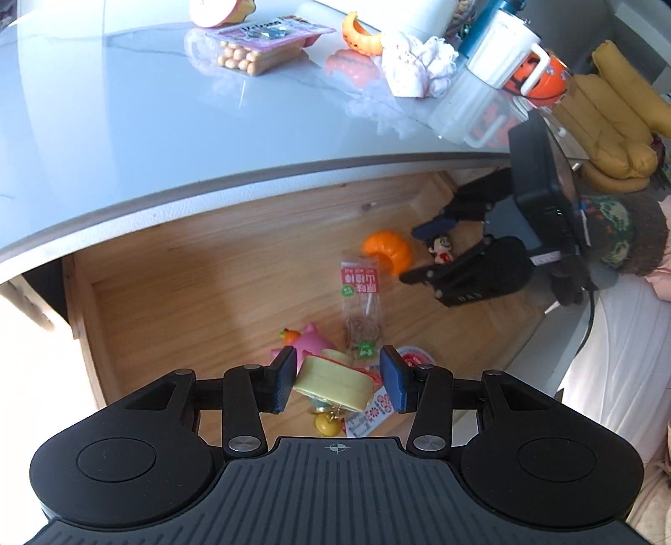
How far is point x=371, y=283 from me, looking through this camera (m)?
around 0.321 m
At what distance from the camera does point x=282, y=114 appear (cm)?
around 16.2 cm
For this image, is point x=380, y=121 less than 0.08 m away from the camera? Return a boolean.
false
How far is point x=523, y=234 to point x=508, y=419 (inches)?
around 7.3 in
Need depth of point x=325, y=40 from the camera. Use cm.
around 27.5 cm
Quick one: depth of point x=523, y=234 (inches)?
around 8.1 in
